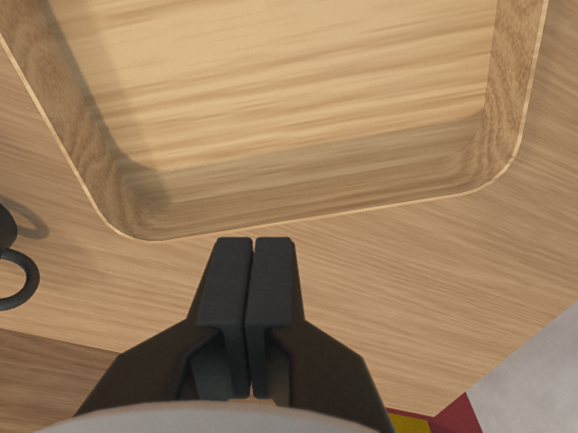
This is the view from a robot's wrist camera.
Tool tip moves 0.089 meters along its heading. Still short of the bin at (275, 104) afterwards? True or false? true
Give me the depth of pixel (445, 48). about 0.269 meters
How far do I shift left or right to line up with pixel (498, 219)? right by 0.198 meters
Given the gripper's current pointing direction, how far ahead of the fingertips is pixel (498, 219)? about 0.220 meters
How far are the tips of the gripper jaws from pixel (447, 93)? about 0.244 meters
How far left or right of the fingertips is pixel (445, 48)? right by 0.113 meters
